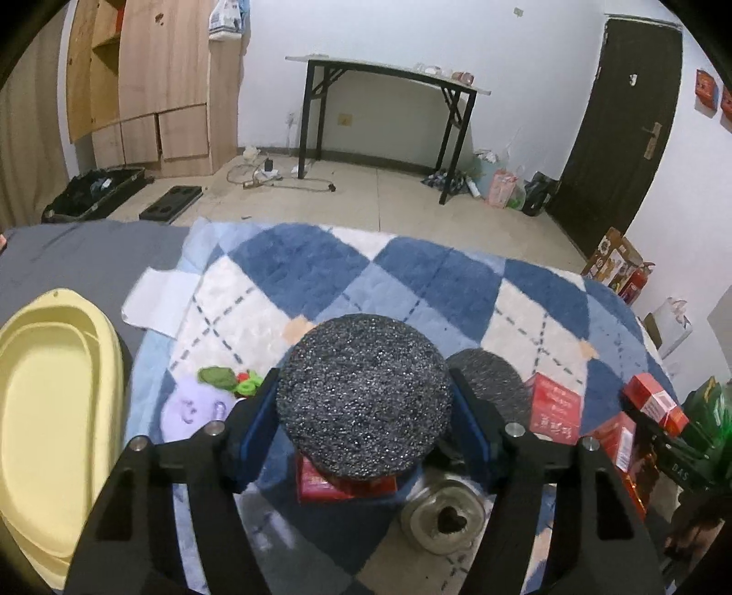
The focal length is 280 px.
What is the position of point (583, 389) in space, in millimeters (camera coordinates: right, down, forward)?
(215, 86, 201)

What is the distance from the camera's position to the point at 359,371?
0.304 ft

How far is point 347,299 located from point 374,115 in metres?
1.739

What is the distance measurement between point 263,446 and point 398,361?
54mm

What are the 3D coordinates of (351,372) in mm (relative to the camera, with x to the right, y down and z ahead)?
(-4, 24, 92)

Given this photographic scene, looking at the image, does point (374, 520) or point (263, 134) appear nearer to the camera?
point (374, 520)

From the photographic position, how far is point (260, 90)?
4.441 ft

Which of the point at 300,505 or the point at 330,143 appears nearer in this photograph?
the point at 300,505

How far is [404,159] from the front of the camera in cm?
173.1

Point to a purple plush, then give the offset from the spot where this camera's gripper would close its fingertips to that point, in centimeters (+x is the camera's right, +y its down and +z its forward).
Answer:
(190, 408), offset (-9.4, 2.4, -0.6)

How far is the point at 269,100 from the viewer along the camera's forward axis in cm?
141.1

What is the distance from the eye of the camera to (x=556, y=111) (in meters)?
1.267

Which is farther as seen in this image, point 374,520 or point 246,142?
point 246,142

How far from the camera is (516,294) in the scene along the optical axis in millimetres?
268

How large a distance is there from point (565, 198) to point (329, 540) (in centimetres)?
230.4

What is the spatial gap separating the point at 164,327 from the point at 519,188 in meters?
2.002

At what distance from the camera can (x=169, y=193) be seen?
1.118 meters

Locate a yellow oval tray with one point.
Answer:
[50, 403]

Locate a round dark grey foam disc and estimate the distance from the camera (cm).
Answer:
(363, 403), 8.6 cm

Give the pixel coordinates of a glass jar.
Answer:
[442,513]

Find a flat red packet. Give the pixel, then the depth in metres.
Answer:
(320,484), 0.125 metres

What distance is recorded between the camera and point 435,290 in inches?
10.01
